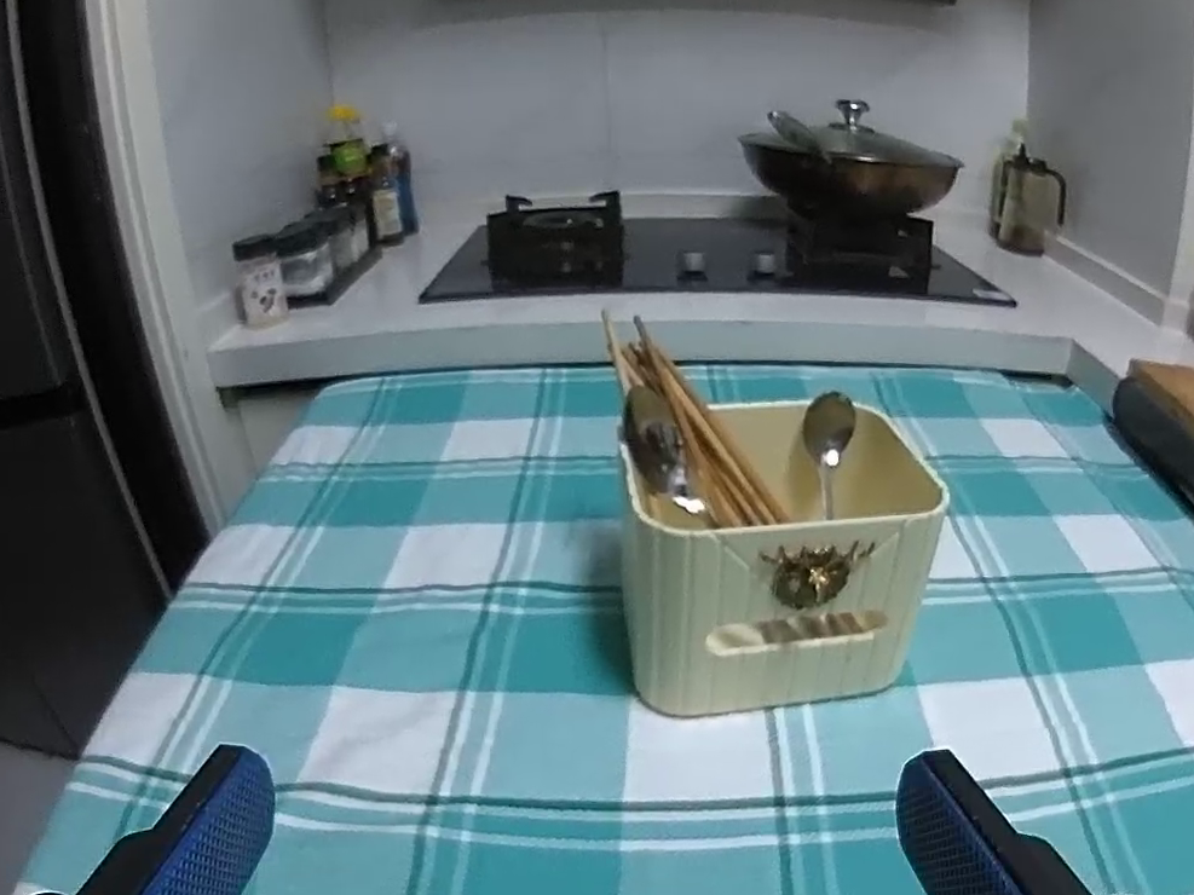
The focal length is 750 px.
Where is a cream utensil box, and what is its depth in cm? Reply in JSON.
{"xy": [805, 611], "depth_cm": 35.6}
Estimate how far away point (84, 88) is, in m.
0.531
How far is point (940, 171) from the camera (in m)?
0.802
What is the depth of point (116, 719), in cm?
40.3
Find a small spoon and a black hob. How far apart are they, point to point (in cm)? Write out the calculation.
Small spoon: at (650, 432), depth ≈ 39.5 cm
Black hob: at (583, 246), depth ≈ 93.4 cm
Offset in the image plane ≈ 33.4 cm
Depth offset = 93.4 - 39.5 = 53.9 cm
Total distance = √(offset in the image plane² + depth offset²) = √(33.4² + 53.9²) = 63.4 cm
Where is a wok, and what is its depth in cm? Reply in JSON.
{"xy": [852, 169], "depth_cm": 79.7}
